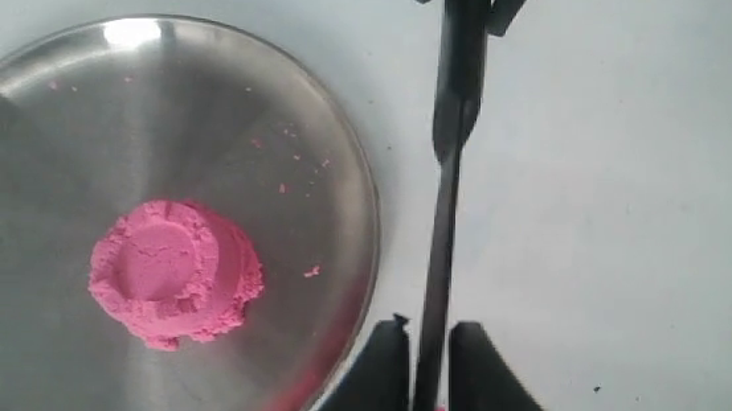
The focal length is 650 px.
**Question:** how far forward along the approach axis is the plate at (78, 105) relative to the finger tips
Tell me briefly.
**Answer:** Roughly 277 mm ahead of the tips.

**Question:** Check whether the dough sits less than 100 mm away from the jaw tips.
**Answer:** no

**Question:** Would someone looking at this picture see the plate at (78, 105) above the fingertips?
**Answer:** Yes.

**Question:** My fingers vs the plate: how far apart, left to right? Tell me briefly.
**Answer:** Probably 202 mm to the left.

